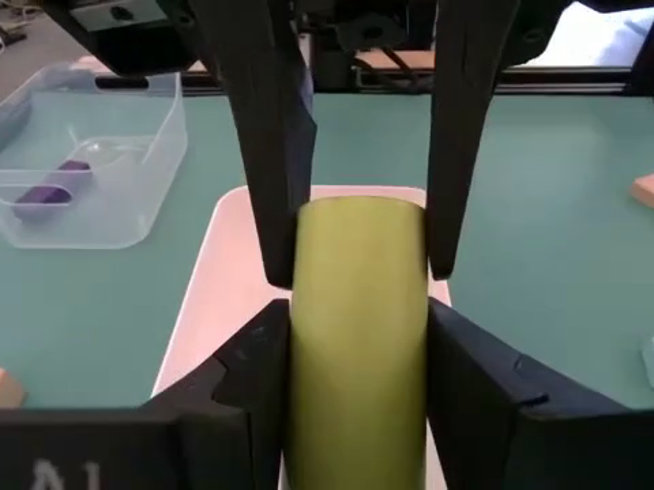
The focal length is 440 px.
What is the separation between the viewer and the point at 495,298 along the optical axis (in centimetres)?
31.5

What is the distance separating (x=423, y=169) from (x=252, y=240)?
19.8 cm

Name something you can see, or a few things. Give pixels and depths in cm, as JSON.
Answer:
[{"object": "yellow cylinder block", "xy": [357, 327], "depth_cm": 8.4}]

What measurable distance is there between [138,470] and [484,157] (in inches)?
17.70

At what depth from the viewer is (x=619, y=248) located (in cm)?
35.0

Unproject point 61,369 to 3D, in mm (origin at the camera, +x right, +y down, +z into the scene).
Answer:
(-171, 80, 274)

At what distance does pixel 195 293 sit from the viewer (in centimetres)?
22.0

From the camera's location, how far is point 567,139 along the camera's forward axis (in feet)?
1.518

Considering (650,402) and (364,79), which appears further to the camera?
(364,79)

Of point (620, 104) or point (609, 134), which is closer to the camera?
point (609, 134)

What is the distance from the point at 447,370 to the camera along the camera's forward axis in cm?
8.2

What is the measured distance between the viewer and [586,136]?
1.525 feet

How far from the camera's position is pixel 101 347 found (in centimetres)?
28.6

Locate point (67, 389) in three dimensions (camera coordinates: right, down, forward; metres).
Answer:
(-0.161, 0.090, 0.264)

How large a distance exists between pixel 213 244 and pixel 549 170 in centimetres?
33.2

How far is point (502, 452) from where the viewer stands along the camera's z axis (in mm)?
64

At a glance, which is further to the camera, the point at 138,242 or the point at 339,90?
the point at 339,90

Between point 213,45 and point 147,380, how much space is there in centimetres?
23.4
